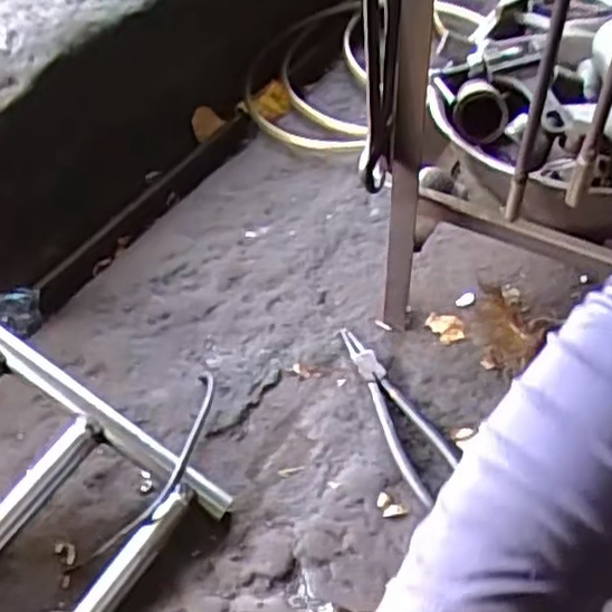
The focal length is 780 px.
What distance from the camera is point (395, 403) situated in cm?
72.5

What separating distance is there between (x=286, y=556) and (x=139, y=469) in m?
0.153

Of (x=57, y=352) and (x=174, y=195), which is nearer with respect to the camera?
(x=57, y=352)

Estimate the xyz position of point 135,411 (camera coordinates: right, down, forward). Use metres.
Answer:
(-0.161, 0.100, 0.733)

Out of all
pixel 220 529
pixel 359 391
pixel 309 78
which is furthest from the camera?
pixel 309 78

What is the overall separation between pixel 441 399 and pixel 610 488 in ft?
1.477

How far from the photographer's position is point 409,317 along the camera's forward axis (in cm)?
80.1

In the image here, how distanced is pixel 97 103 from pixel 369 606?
0.688 metres

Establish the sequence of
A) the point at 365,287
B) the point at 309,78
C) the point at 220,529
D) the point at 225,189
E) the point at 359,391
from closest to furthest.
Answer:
the point at 220,529, the point at 359,391, the point at 365,287, the point at 225,189, the point at 309,78

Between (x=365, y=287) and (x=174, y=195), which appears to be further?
(x=174, y=195)

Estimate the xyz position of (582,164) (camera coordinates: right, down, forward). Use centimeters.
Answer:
(19.8, -10.1, 55.8)

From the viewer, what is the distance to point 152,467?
66.2 centimetres

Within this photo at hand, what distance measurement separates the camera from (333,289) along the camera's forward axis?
841 mm

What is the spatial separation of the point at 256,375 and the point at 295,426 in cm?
6.8

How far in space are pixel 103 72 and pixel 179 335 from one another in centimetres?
37.0

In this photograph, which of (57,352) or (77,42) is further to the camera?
(77,42)

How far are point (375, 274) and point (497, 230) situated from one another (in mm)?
188

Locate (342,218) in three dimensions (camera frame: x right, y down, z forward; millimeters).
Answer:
(42, -103, 911)

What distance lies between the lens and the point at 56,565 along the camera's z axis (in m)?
0.632

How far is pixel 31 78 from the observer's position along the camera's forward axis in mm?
841

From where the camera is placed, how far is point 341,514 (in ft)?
2.138

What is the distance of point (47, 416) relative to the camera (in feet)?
2.360

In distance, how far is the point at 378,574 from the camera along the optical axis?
61.4 centimetres
